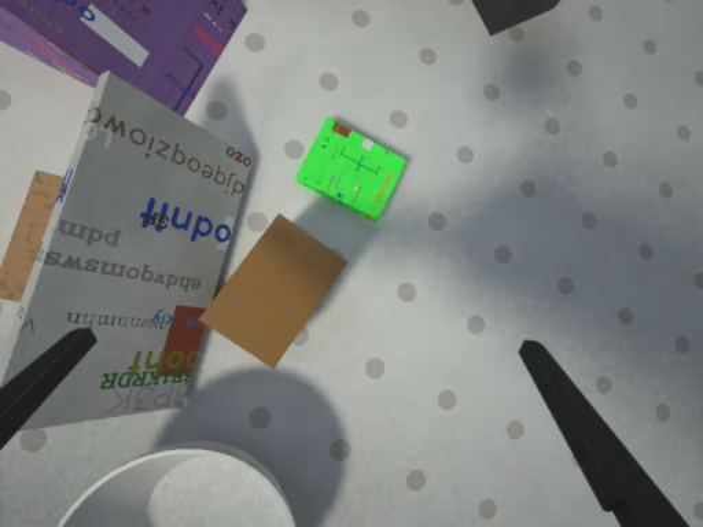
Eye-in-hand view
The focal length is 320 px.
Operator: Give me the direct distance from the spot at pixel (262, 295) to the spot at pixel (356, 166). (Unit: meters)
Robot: 0.098
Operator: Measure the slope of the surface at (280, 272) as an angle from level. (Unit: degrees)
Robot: 0
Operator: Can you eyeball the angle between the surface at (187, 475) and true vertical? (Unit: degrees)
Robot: 90
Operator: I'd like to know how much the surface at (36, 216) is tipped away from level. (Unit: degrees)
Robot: 0
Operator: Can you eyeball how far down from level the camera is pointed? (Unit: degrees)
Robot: 80
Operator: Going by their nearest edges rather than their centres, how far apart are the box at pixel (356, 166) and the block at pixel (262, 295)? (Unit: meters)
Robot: 0.030
